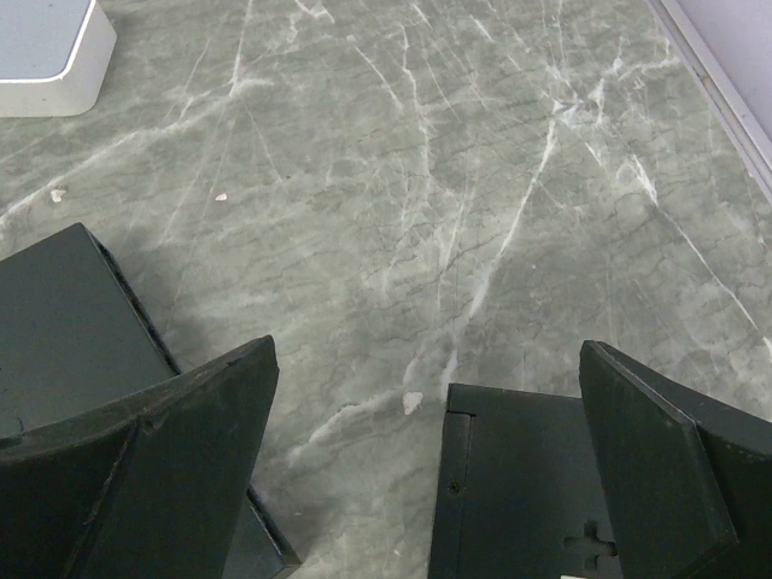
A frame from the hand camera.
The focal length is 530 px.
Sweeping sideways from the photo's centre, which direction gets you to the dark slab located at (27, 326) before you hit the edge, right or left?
left
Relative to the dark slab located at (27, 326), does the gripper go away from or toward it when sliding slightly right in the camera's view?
away from
